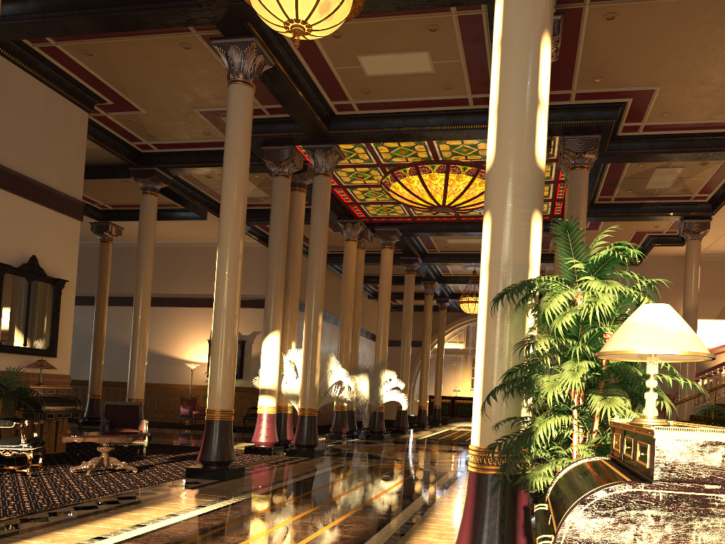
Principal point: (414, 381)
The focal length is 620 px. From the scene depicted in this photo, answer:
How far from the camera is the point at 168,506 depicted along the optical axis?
612cm

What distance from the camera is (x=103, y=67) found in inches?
384

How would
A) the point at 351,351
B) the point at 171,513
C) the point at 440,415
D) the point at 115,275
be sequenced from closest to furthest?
the point at 171,513, the point at 351,351, the point at 115,275, the point at 440,415

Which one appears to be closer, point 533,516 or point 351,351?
point 533,516

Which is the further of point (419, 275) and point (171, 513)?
point (419, 275)

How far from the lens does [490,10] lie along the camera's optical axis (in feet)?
25.7

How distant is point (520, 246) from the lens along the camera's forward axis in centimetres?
349

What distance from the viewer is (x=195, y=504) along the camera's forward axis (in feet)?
20.6

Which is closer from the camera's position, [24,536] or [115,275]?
[24,536]

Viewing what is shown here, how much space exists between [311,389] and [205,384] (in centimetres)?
1082

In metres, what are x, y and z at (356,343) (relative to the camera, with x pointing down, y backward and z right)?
(-1.06, -17.32, -1.55)

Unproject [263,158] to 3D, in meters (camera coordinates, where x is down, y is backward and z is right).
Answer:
(-4.27, -11.78, -2.88)

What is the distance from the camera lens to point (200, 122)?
457 inches

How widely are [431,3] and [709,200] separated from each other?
9952mm

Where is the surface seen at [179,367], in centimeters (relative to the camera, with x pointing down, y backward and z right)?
(-50, -2130, -802)

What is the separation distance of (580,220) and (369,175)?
5.39 m

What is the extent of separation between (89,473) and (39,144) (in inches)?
219

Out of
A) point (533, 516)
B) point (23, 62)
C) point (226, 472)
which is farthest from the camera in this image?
point (23, 62)

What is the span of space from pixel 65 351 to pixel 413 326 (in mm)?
24066

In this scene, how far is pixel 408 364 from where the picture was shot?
67.4ft

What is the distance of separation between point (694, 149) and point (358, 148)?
6370 mm

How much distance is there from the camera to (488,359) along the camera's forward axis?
3515mm

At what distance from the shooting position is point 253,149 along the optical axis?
39.3 feet
